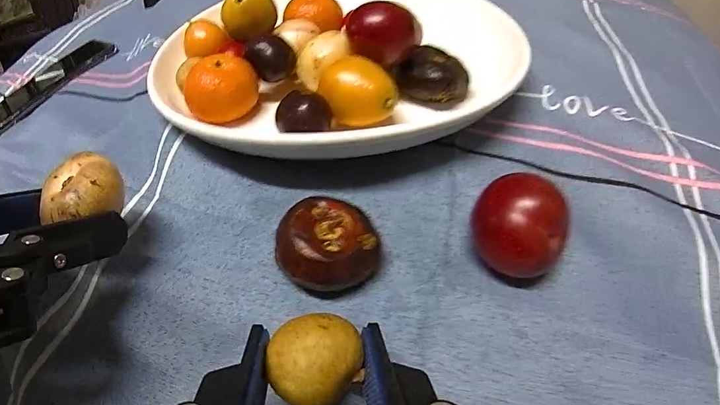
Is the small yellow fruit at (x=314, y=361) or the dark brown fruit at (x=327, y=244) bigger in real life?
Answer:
the dark brown fruit
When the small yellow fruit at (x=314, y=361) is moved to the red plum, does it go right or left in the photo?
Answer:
right
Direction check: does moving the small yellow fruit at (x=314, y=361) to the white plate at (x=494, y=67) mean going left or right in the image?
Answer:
right
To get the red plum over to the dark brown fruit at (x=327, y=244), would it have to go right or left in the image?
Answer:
left
